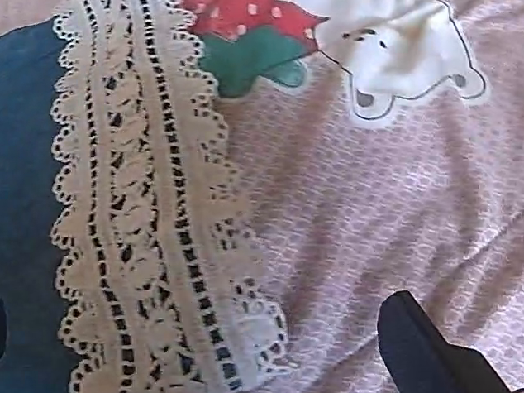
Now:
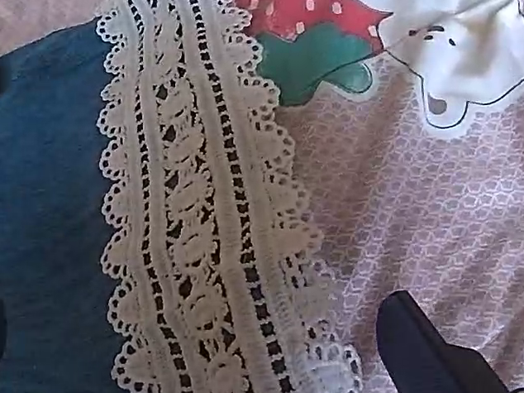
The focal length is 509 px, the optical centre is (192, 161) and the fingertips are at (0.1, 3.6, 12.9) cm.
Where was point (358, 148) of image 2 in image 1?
[289, 134]
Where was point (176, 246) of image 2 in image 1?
[119, 217]
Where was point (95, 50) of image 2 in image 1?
[51, 46]
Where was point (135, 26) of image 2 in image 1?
[90, 25]
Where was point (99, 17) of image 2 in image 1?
[56, 16]
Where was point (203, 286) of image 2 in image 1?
[142, 251]
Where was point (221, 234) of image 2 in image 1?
[159, 205]
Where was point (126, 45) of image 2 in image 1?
[81, 41]
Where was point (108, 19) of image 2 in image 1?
[65, 18]
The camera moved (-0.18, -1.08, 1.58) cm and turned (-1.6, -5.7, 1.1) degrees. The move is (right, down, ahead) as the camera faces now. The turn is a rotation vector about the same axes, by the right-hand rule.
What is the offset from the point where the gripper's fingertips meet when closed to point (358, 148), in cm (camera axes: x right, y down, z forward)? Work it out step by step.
Same point in image 1: (289, 134)
Lens distortion: small
Without the rotation = (289, 134) rotated by (1.6, 5.7, -1.1) degrees = (342, 116)
Disparity in y = 116 - 148 = -32 px
Pixels from centre = 116 - 161 = -45 px
Depth = (focal length * move down - pixels from centre * move ahead) / disparity = (509 * (-1.08) - (-45) * 1.58) / (-32) = (-549.72 - (-71.1)) / (-32) = -478.62 / (-32) = 15.0 cm
Right of the camera ~ 5.1 cm
Down from the camera ~ -0.4 cm
From the fingertips = (right, down, depth) - fingertips = (5.1, -0.4, 15.0) - (0.1, 3.6, 12.9) = (5.0, -4.0, 2.1) cm
Between the fingers? no
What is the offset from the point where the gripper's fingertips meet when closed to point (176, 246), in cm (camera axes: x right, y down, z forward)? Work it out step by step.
Same point in image 1: (119, 217)
Lens distortion: small
Without the rotation = (119, 217) rotated by (1.6, 5.7, -1.1) degrees = (171, 203)
Disparity in y = 203 - 246 = -43 px
Pixels from centre = 203 - 161 = 42 px
Depth = (focal length * move down - pixels from centre * move ahead) / disparity = (509 * (-1.08) - 42 * 1.58) / (-43) = (-549.72 - 66.36) / (-43) = -616.08 / (-43) = 14.3 cm
Right of the camera = (x - centre x) * depth / focal length = (176 - 192) * 14.3 / 509 = -0.4 cm
Down from the camera = (y - centre y) * depth / focal length = (246 - 161) * 14.3 / 509 = 2.4 cm
From the fingertips = (right, down, depth) - fingertips = (-0.4, 2.4, 14.3) - (0.1, 3.6, 12.9) = (-0.5, -1.2, 1.4) cm
Between the fingers? no
